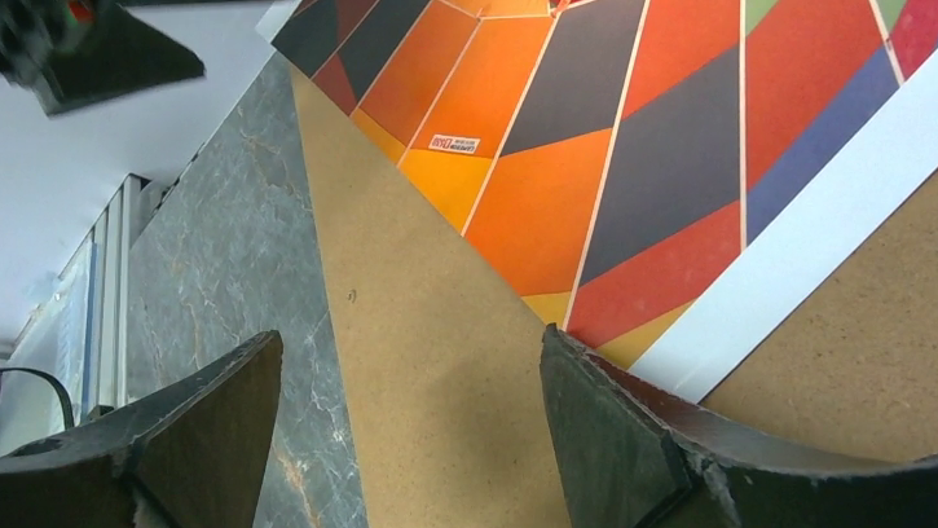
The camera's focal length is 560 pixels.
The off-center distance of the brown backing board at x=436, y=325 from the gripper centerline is 8 mm right.
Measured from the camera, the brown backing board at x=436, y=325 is 188 mm away.
